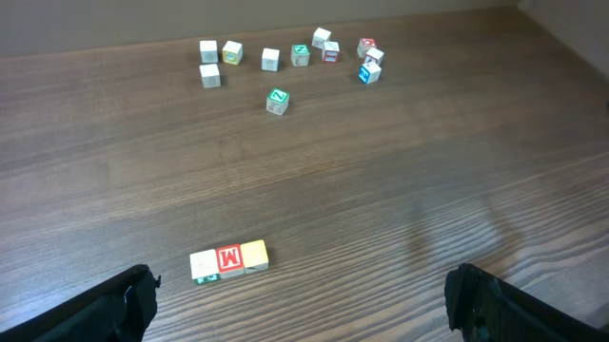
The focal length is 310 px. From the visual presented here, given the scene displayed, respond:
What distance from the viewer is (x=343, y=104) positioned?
57.8 cm

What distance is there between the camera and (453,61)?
707 mm

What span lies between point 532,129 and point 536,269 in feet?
1.001

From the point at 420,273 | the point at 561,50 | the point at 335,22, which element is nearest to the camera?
the point at 420,273

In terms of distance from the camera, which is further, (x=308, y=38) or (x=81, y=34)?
(x=308, y=38)

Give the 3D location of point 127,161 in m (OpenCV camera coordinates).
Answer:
(-0.263, -0.015, 0.452)

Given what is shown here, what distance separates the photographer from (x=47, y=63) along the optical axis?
1.745 ft

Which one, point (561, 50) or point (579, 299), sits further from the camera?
point (561, 50)

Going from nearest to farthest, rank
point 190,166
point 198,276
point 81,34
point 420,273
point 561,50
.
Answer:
point 198,276
point 420,273
point 190,166
point 81,34
point 561,50

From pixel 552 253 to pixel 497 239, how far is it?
0.089 m

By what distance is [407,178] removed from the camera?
507 mm

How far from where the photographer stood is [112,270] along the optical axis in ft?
1.217

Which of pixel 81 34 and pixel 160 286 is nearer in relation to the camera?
pixel 160 286

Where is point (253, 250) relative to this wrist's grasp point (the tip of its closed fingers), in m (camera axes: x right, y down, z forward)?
(-0.063, 0.062, 0.283)

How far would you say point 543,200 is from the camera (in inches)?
20.52

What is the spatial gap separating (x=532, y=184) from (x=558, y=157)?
0.108 m

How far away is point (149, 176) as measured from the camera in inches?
17.52

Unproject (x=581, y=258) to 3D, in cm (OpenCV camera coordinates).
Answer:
(42.6, 13.4, 47.1)

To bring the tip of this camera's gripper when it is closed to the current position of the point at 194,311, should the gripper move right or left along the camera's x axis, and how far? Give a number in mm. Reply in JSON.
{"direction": "left", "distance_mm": 129}

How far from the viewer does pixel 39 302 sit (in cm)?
34.3

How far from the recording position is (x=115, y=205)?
16.32 inches

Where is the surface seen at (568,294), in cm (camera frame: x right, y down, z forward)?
(37.7, 17.5, 43.8)

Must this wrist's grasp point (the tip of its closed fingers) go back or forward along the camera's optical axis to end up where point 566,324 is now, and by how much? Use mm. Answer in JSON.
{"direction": "back", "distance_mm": 36}

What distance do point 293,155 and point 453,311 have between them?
1.361 feet

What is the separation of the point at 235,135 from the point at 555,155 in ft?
1.965

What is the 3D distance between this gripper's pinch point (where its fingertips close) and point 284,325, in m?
0.310

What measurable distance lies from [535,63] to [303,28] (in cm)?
57.8
